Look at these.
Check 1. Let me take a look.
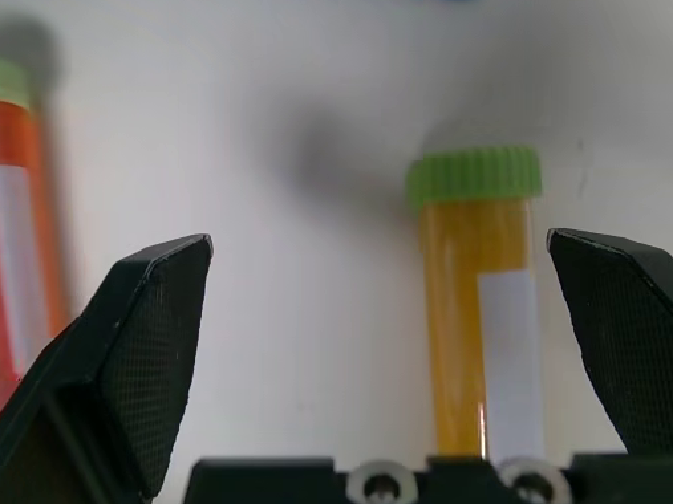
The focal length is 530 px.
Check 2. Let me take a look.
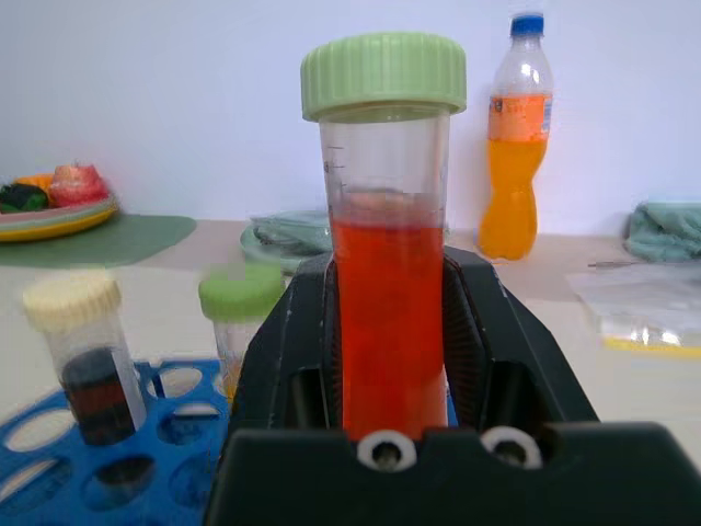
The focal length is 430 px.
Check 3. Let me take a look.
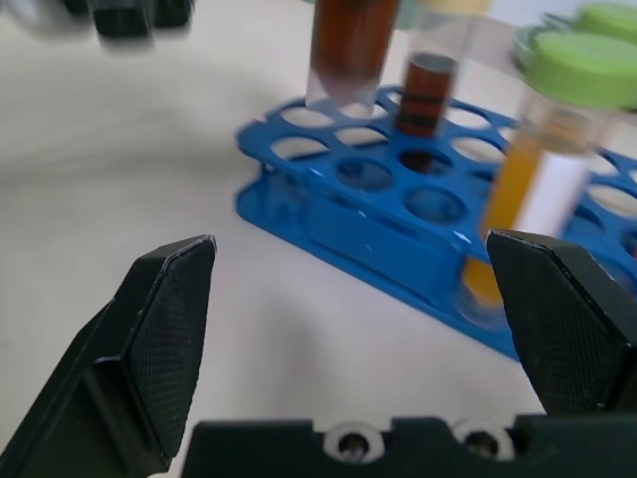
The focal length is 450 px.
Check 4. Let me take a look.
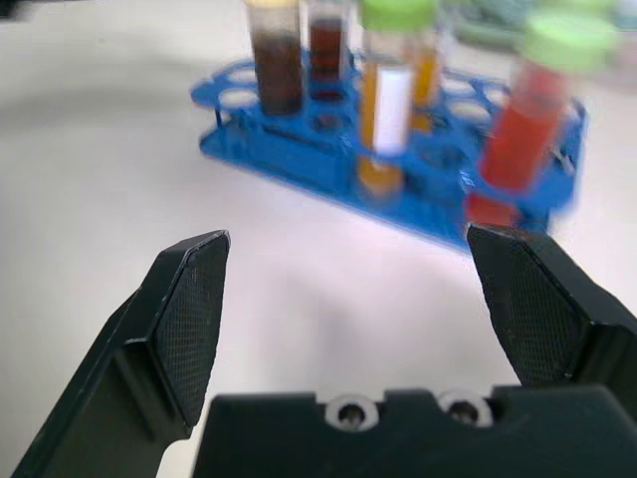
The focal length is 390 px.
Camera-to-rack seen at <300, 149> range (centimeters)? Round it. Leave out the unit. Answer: 24
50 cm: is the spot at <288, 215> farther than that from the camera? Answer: no
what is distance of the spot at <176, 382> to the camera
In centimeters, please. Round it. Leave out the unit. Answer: 7
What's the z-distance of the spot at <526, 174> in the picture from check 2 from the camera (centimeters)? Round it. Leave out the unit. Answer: 45
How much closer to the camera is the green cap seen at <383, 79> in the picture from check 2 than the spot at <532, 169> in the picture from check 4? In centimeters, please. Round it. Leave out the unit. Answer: 12
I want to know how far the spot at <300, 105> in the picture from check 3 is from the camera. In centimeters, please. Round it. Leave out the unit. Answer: 25
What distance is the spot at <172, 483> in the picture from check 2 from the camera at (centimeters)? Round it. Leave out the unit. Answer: 17
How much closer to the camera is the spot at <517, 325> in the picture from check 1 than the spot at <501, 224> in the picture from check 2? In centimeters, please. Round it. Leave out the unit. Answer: 34
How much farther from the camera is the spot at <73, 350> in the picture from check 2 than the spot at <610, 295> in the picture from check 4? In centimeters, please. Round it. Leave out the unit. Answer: 10
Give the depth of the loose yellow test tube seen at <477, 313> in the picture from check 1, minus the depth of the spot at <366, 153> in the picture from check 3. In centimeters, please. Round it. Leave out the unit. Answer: -9
